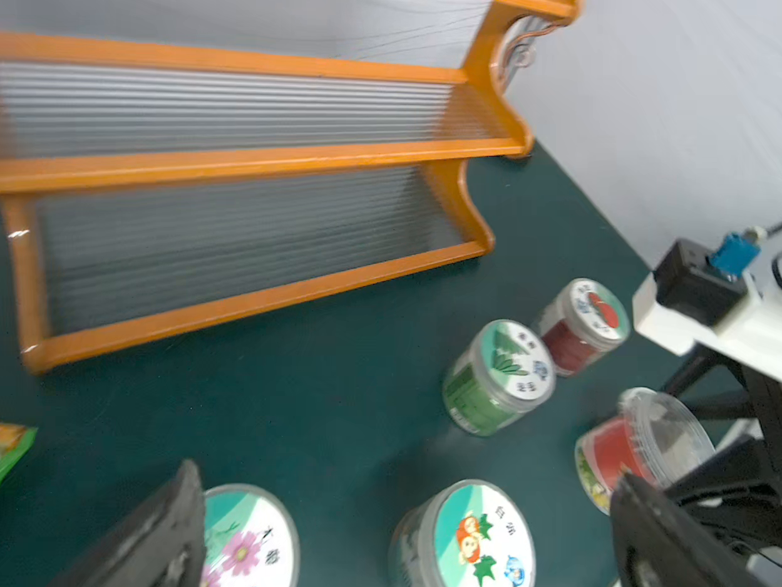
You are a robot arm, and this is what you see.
L/R offset from the gripper to the tomato-lidded jar at <583, 324>:
0.194 metres to the right.
L/R offset from the gripper to the tub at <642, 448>:
0.145 metres to the right.
L/R offset from the gripper to the leaf-lidded jar at <498, 376>:
0.081 metres to the right.
TCP to the tub along tool axis:
0.122 metres.
fingertip plane to the tomato-lidded jar at <583, 324>:
0.326 metres.
